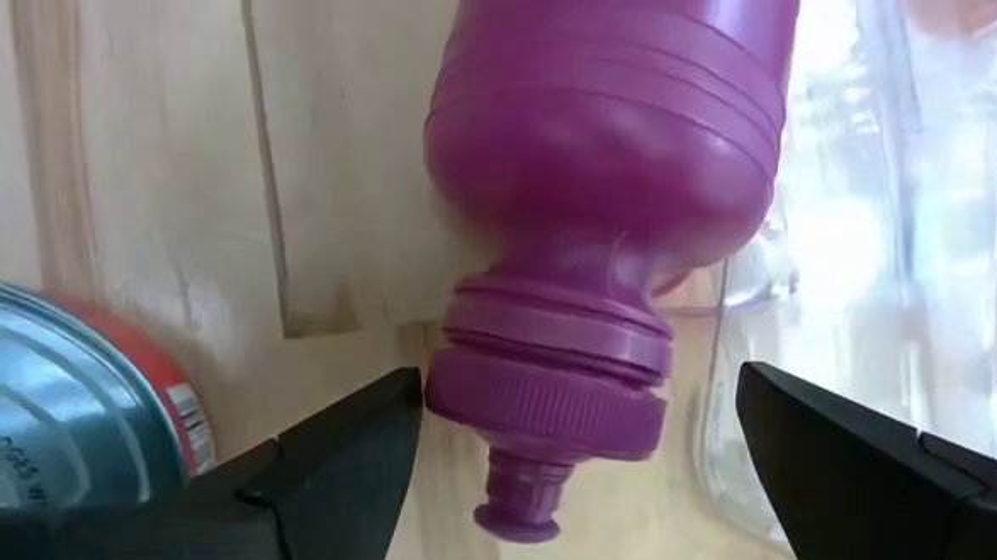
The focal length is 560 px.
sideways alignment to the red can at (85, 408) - left: 3.4 in
